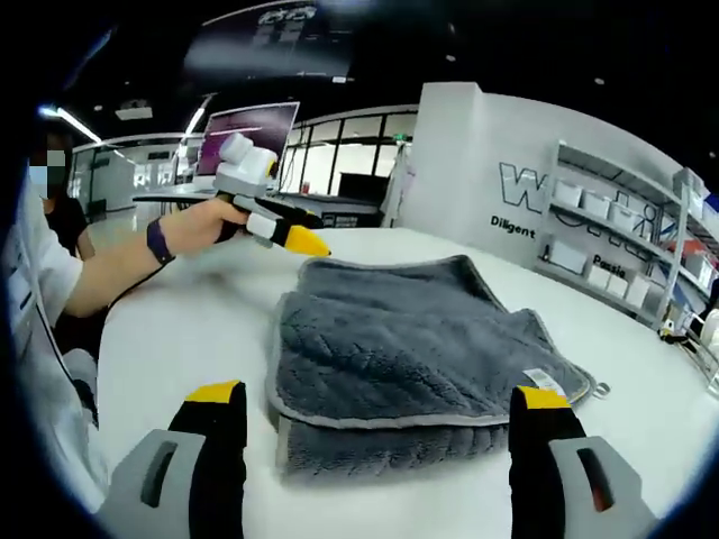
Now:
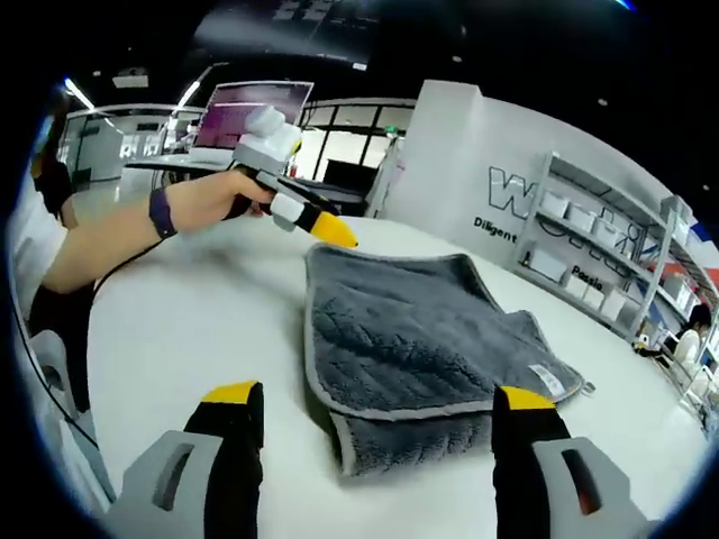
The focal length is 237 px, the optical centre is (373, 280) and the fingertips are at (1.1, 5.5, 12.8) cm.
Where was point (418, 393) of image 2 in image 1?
[372, 403]
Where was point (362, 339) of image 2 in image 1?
[321, 349]
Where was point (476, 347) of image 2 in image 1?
[459, 353]
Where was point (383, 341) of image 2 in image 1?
[340, 351]
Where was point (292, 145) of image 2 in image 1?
[265, 167]
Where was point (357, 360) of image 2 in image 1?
[316, 368]
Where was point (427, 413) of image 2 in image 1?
[377, 424]
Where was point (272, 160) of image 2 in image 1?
[246, 183]
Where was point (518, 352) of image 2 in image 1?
[512, 355]
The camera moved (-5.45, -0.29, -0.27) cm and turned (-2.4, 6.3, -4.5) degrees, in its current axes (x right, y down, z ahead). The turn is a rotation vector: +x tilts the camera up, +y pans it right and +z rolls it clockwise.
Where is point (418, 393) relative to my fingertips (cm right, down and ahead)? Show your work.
Match in image 1: (372, 403)
Lens distortion: small
Corrected for the turn = (372, 403) rotated by (2.4, -6.3, 4.5) degrees = (337, 390)
Parallax in x = 337 - 418 = -81 px
Pixels from centre = 337 - 373 = -36 px
Depth = (focal length * move right - pixels from centre * move ahead) / parallax = (237 * (-5.45) - (-36) * (-0.27)) / (-81) = (-1291.65 - 9.72) / (-81) = -1301.37 / (-81) = 16.1 cm
Right of the camera ≈ 3.3 cm
Down from the camera ≈ 8.6 cm
Offset = (right, down, depth) - fingertips = (3.3, 8.6, 16.1) - (1.1, 5.5, 12.8) = (2.2, 3.1, 3.3) cm
Between the fingers? no
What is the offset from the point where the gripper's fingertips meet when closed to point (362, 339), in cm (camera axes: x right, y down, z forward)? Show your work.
Match in image 1: (321, 349)
Lens distortion: small
Corrected for the turn = (321, 349) rotated by (2.4, -6.3, 4.5) degrees = (289, 335)
Parallax in x = 289 - 362 = -73 px
Pixels from centre = 289 - 373 = -84 px
Depth = (focal length * move right - pixels from centre * move ahead) / parallax = (237 * (-5.45) - (-84) * (-0.27)) / (-73) = (-1291.65 - 22.68) / (-73) = -1314.33 / (-73) = 18.0 cm
Right of the camera ≈ -0.9 cm
Down from the camera ≈ 4.6 cm
Offset = (right, down, depth) - fingertips = (-0.9, 4.6, 18.0) - (1.1, 5.5, 12.8) = (-2.0, -0.9, 5.2) cm
Between the fingers? no
